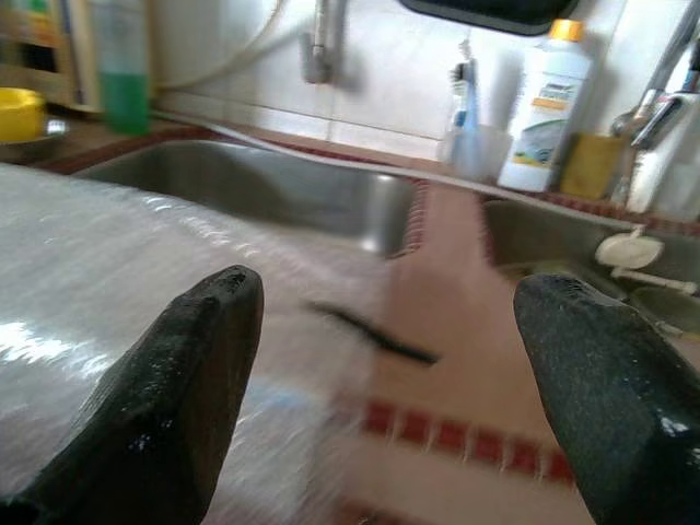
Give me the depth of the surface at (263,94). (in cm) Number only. 74.5
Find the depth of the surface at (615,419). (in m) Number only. 0.066
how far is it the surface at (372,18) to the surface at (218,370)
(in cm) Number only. 70.7
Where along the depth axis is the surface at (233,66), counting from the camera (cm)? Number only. 73.3
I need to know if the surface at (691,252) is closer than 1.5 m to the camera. Yes.
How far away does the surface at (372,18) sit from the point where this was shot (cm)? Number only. 66.4
